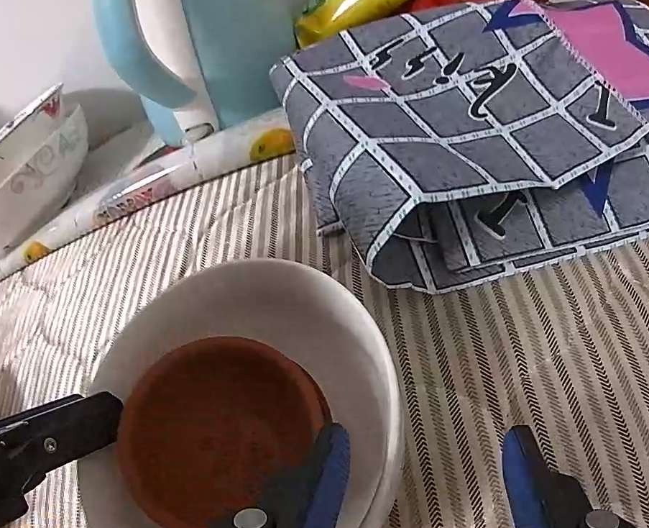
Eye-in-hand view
Input: How much farther away does the folded grey checked cloth at [525, 136] sit than the white bowl at [288, 301]? Answer in mm.
Output: Approximately 46 millimetres
Input: Which lies at a shorter distance from the camera: the brown bowl at [216, 431] or the spot at [523, 252]?
Output: The brown bowl at [216, 431]
Input: I'm trying to tell which is farther from the camera, the spot at [399, 180] or the spot at [279, 495].
Output: The spot at [399, 180]
